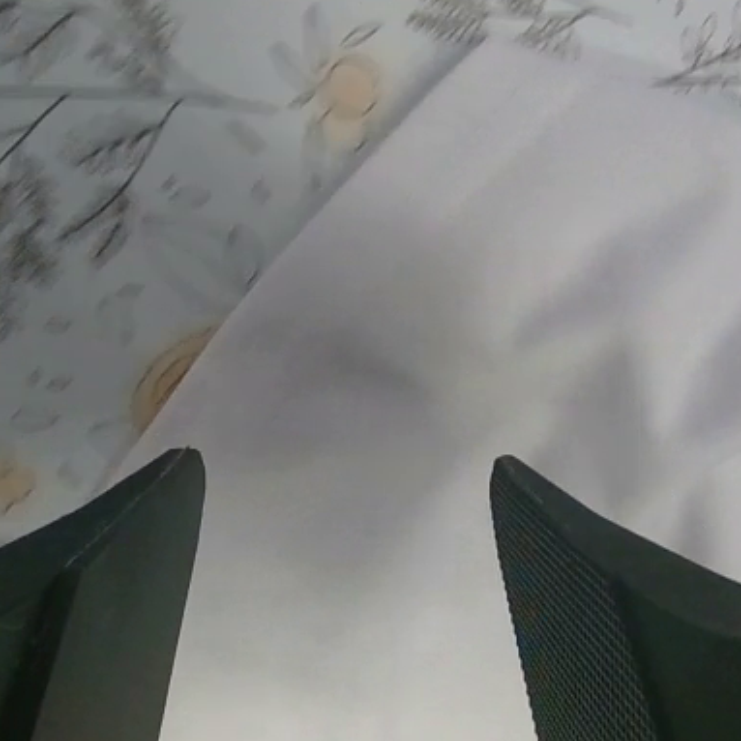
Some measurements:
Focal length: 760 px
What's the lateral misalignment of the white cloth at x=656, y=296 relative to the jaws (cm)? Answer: My estimate is 7.1 centimetres to the right.
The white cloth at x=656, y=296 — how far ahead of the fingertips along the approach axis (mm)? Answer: 42 millimetres.
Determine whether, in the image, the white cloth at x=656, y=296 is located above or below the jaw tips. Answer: The white cloth at x=656, y=296 appears above the jaw tips in the image.
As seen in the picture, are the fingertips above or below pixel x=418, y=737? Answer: In the picture, the fingertips are above pixel x=418, y=737.
